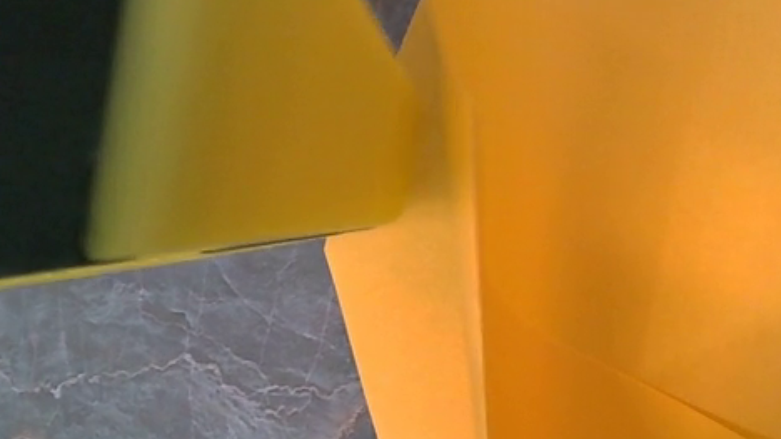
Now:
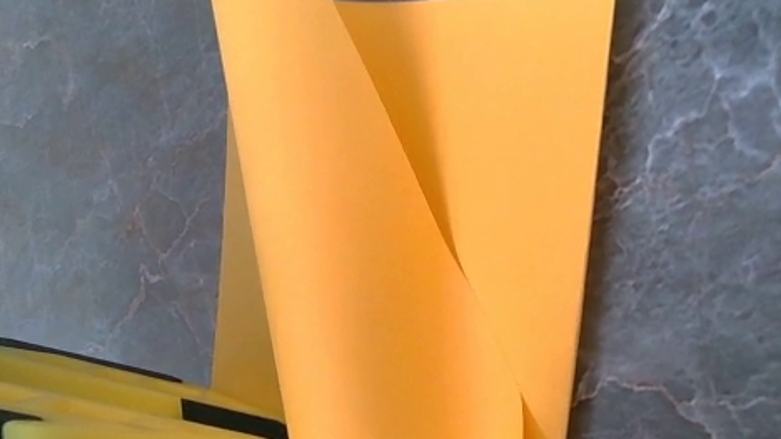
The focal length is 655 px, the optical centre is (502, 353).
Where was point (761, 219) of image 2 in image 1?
out of view
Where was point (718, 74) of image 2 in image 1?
out of view
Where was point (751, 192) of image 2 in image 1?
out of view
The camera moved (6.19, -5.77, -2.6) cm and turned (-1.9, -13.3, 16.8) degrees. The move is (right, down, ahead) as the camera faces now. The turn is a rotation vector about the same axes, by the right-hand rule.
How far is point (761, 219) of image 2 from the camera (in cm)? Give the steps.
Same point in image 1: out of view, so can't triangulate
Depth by eye ≈ 7.1 cm
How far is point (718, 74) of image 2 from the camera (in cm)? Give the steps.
Same point in image 1: out of view, so can't triangulate
Depth by eye ≈ 7.2 cm
